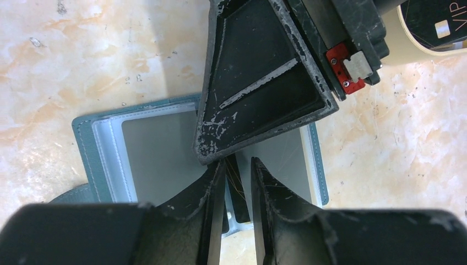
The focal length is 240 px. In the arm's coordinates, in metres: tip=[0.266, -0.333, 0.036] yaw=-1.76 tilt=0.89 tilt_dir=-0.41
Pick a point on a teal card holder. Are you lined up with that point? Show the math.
Teal card holder: pixel (154, 155)
Spot straight below the gripper: (229, 159)
Error right in the picture: about -0.051 m
Error up in the picture: about 0.006 m
Picture right, in the arm's axes = (cos(yaw), sin(yaw)) = (cos(-1.76), sin(-1.76)) = (-0.188, -0.982)
Picture up, in the arm's axes = (-sin(yaw), cos(yaw)) = (0.982, -0.188)
Move = error right * picture right + error up * picture up = -0.051 * (-0.188, -0.982) + 0.006 * (0.982, -0.188) = (0.015, 0.049) m
New position = tip + move = (0.266, -0.333) + (0.015, 0.049) = (0.281, -0.284) m
Length of the move = sqrt(0.015^2 + 0.049^2) = 0.051 m
Lined up (within 0.02 m)? 0.051 >= 0.02, so no
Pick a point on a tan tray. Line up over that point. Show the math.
Tan tray: pixel (402, 49)
Spot straight below the gripper: (229, 159)
Error right in the picture: about 0.117 m
Error up in the picture: about 0.077 m
Picture right, in the arm's axes = (cos(yaw), sin(yaw)) = (cos(-1.76), sin(-1.76)) = (-0.188, -0.982)
Picture up, in the arm's axes = (-sin(yaw), cos(yaw)) = (0.982, -0.188)
Move = error right * picture right + error up * picture up = 0.117 * (-0.188, -0.982) + 0.077 * (0.982, -0.188) = (0.054, -0.129) m
New position = tip + move = (0.266, -0.333) + (0.054, -0.129) = (0.320, -0.462) m
Length of the move = sqrt(0.054^2 + (-0.129)^2) = 0.140 m
Lined up before moving (within 0.02 m)? 0.140 >= 0.02, so no
